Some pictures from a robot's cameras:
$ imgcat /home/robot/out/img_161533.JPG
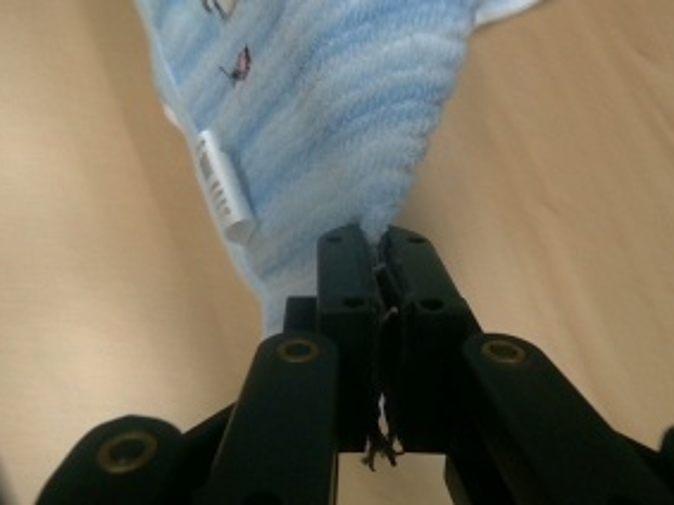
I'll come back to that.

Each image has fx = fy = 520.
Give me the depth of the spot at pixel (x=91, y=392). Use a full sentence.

In this image, the depth of the spot at pixel (x=91, y=392) is roughly 20 cm.

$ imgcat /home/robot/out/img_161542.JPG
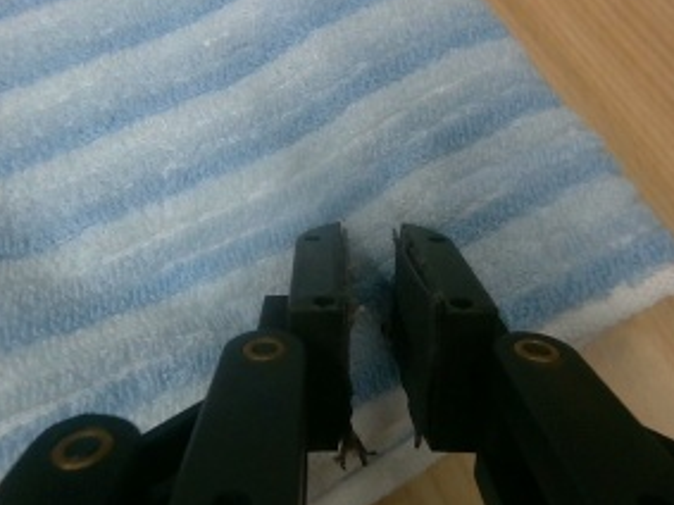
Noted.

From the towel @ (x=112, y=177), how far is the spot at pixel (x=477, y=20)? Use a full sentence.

The direct distance between the towel @ (x=112, y=177) and the spot at pixel (x=477, y=20) works out to 10 cm.

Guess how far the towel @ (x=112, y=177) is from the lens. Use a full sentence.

The towel @ (x=112, y=177) appears at a camera distance of 11 cm.

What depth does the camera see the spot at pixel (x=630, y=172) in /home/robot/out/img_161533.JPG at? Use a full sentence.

The spot at pixel (x=630, y=172) in /home/robot/out/img_161533.JPG appears at a camera distance of 26 cm.

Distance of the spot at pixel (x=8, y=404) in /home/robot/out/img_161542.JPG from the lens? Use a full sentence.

In camera coordinates, the spot at pixel (x=8, y=404) in /home/robot/out/img_161542.JPG has a depth of 9 cm.

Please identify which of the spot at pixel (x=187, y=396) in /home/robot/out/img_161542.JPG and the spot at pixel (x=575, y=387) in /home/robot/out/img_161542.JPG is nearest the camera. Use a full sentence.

Comparing how far the spot at pixel (x=187, y=396) in /home/robot/out/img_161542.JPG and the spot at pixel (x=575, y=387) in /home/robot/out/img_161542.JPG are from the camera, the nearer is the spot at pixel (x=575, y=387) in /home/robot/out/img_161542.JPG.

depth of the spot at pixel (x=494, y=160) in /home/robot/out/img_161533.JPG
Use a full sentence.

The spot at pixel (x=494, y=160) in /home/robot/out/img_161533.JPG is at a depth of 25 cm.

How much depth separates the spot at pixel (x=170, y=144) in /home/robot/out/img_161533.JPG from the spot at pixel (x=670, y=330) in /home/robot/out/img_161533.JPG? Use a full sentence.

Compared with the spot at pixel (x=170, y=144) in /home/robot/out/img_161533.JPG, the spot at pixel (x=670, y=330) in /home/robot/out/img_161533.JPG is farther from the lens by 5 cm.

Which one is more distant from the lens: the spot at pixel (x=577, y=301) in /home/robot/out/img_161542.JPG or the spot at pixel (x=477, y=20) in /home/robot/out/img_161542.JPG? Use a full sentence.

Measured from the camera, the farther of the spot at pixel (x=577, y=301) in /home/robot/out/img_161542.JPG and the spot at pixel (x=477, y=20) in /home/robot/out/img_161542.JPG is the spot at pixel (x=477, y=20) in /home/robot/out/img_161542.JPG.

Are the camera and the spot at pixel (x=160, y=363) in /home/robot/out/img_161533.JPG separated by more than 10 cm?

Yes

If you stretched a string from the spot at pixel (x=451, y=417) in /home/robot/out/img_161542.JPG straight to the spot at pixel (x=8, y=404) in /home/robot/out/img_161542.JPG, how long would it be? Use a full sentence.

From the spot at pixel (x=451, y=417) in /home/robot/out/img_161542.JPG to the spot at pixel (x=8, y=404) in /home/robot/out/img_161542.JPG it is 8 cm.

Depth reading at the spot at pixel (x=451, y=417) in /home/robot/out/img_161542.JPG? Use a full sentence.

In camera coordinates, the spot at pixel (x=451, y=417) in /home/robot/out/img_161542.JPG has a depth of 8 cm.

